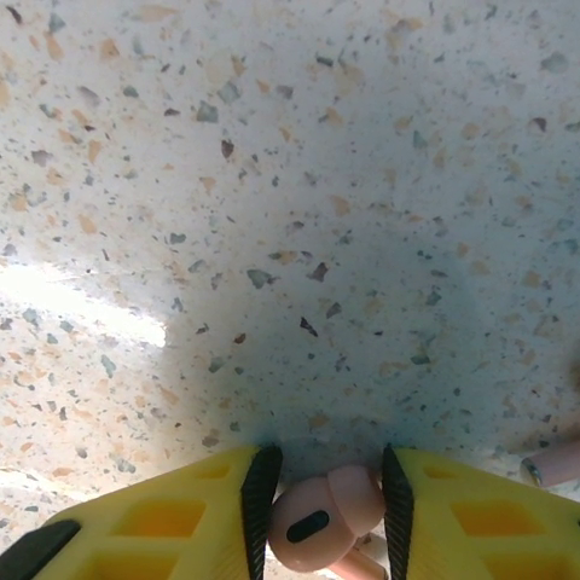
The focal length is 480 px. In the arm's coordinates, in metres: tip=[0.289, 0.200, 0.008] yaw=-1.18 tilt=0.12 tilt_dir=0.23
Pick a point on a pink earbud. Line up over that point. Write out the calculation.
Pink earbud: pixel (319, 522)
Where the gripper would land: (325, 470)
Offset right in the picture ~ -0.002 m
Offset up in the picture ~ -0.004 m
Picture right, in the arm's axes = (cos(yaw), sin(yaw)) = (cos(-1.18), sin(-1.18)) = (0.381, -0.925)
Picture up, in the arm's axes = (-sin(yaw), cos(yaw)) = (0.925, 0.381)
Move = offset right * picture right + offset up * picture up = -0.002 * (0.381, -0.925) + (-0.004) * (0.925, 0.381) = (-0.004, 0.000) m
Target = tip + move = (0.289, 0.200) + (-0.004, 0.000) = (0.285, 0.200) m
Distance to move = sqrt((-0.004)**2 + 0.000**2) = 0.004 m
Lined up to begin with (within 0.02 m)? 0.004 < 0.02, so yes
